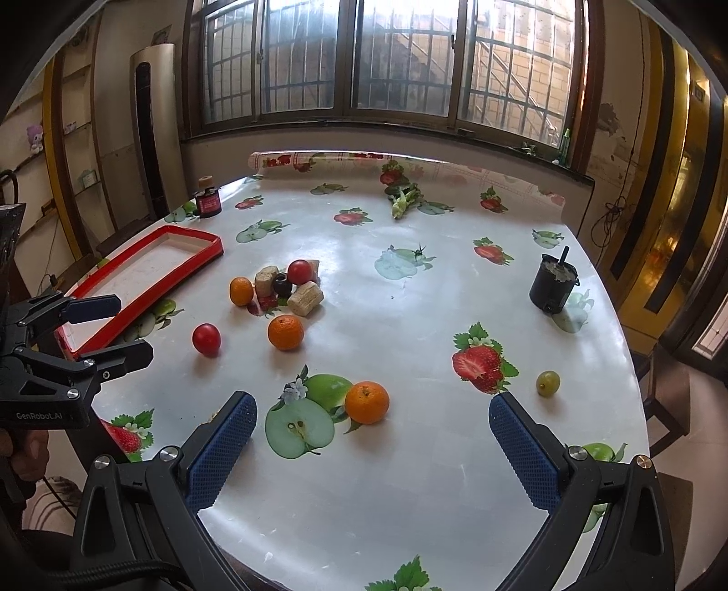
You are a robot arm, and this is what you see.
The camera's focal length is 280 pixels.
point column 433, row 338 camera distance ... 29.6 cm
Euclidean point column 394, row 290–point column 216, row 186 ... 207.9 cm
larger camera distance point column 534, row 306 or point column 557, row 144 ... Point column 557, row 144
point column 394, row 290 distance from viewpoint ... 35.6 cm
closer to viewer point column 529, row 333 vs point column 216, row 186 ... Point column 529, row 333
measured depth of point column 277, row 303 ... 32.5 cm
point column 433, row 338 / point column 277, row 303 distance ... 18.7 cm
